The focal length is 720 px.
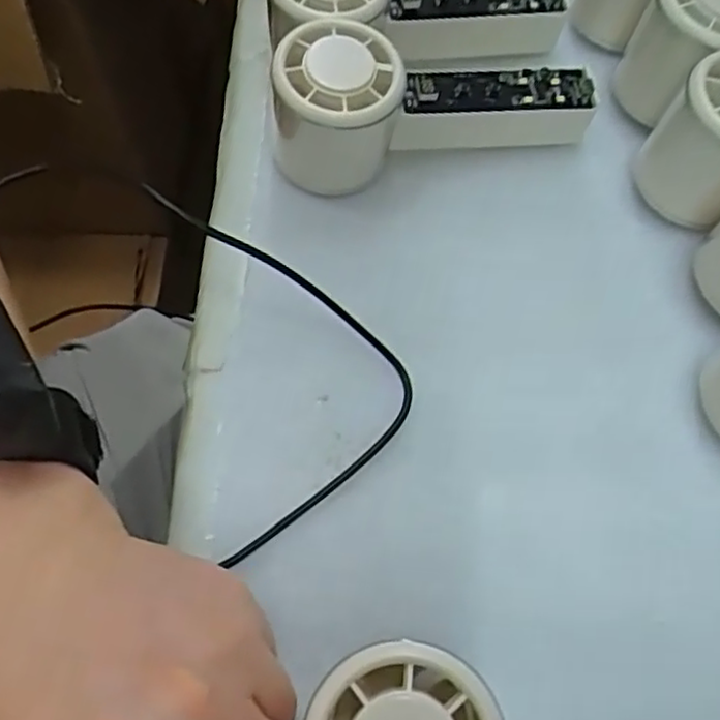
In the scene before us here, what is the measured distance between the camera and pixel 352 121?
0.303 metres

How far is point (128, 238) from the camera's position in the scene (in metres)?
0.745

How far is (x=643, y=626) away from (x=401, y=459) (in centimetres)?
11.0

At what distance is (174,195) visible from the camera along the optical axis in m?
0.703

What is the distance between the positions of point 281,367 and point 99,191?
469mm

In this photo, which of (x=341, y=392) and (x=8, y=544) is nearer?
(x=8, y=544)

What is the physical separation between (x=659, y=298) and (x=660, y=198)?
48 millimetres

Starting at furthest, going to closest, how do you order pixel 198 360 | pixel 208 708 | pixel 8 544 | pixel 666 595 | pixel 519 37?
1. pixel 519 37
2. pixel 198 360
3. pixel 666 595
4. pixel 8 544
5. pixel 208 708

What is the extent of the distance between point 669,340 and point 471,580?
0.141m

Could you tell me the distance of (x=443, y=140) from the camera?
34.7 centimetres

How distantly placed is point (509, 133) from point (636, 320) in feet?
0.351

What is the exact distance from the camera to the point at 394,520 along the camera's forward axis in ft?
0.938

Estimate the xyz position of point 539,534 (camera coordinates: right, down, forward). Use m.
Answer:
(0.071, 0.069, 0.285)

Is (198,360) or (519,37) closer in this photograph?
(198,360)

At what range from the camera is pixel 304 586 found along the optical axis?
27.6 centimetres

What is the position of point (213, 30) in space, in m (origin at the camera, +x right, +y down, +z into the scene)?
(-0.109, -0.244, 0.540)

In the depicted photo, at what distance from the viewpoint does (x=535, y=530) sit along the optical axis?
28.6 cm

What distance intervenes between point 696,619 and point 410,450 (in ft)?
0.406

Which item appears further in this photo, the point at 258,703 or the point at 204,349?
the point at 204,349

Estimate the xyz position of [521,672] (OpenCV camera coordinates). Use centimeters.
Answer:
(6.0, 11.6, 26.5)

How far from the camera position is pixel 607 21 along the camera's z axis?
0.379m

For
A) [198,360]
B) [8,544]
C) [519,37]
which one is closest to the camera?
[8,544]

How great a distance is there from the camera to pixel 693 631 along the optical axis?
26.6 cm
